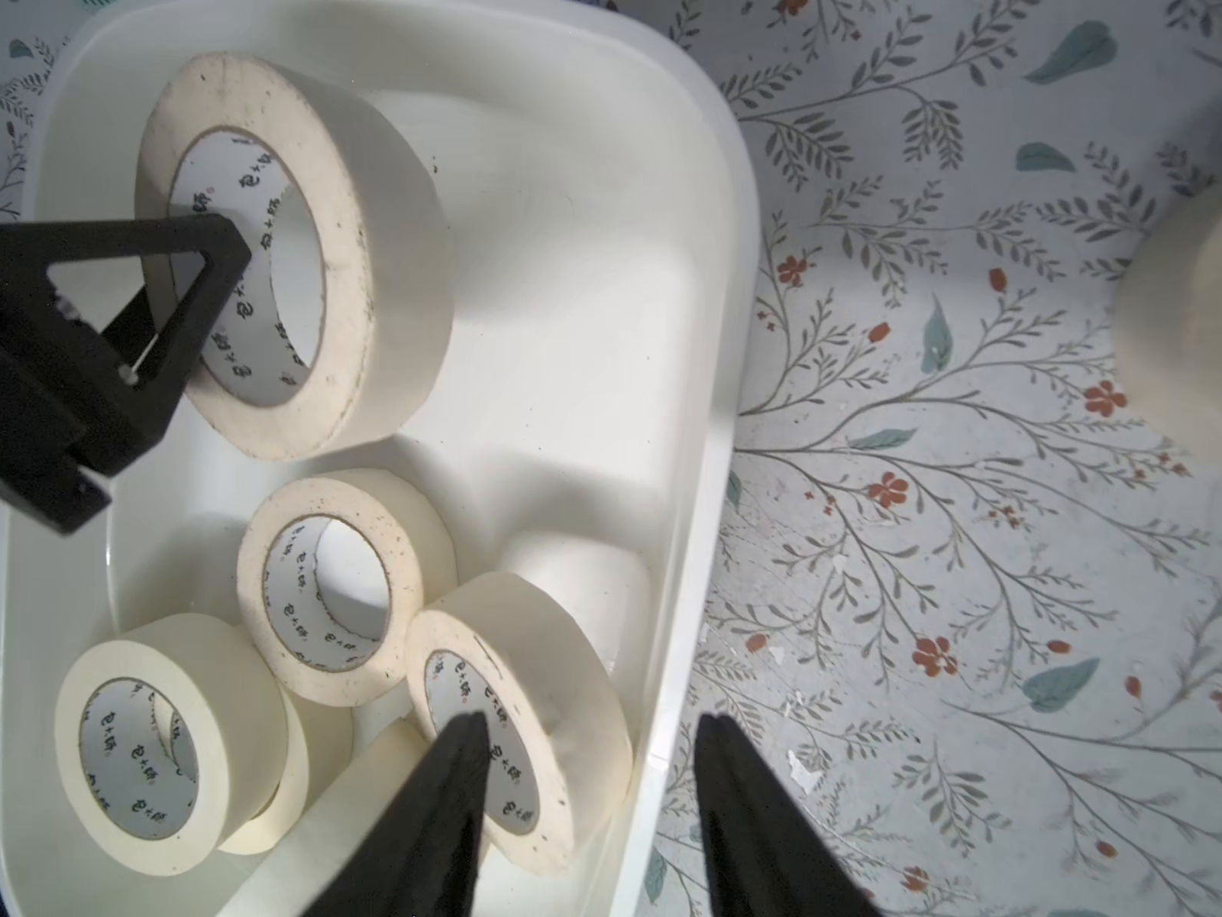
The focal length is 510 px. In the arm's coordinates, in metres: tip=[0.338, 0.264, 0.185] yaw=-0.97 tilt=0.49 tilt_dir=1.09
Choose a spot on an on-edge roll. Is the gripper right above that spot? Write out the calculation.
On-edge roll: pixel (157, 813)
Spot straight below the gripper: (680, 543)
Gap right in the picture ≈ -0.269 m
Gap up in the picture ≈ -0.138 m
Picture right, in the arm's axes = (cos(yaw), sin(yaw)) = (cos(-0.97), sin(-0.97)) = (0.565, -0.825)
Picture up, in the arm's axes = (-sin(yaw), cos(yaw)) = (0.825, 0.565)
Move = gap right × picture right + gap up × picture up = -0.269 × (0.565, -0.825) + (-0.138) × (0.825, 0.565) = (-0.266, 0.144) m
New position = tip + move = (0.338, 0.264) + (-0.266, 0.144) = (0.072, 0.408) m
Distance to move = √((-0.266)² + 0.144²) = 0.302 m
Lined up (within 0.02 m)? 0.302 ≥ 0.02, so no
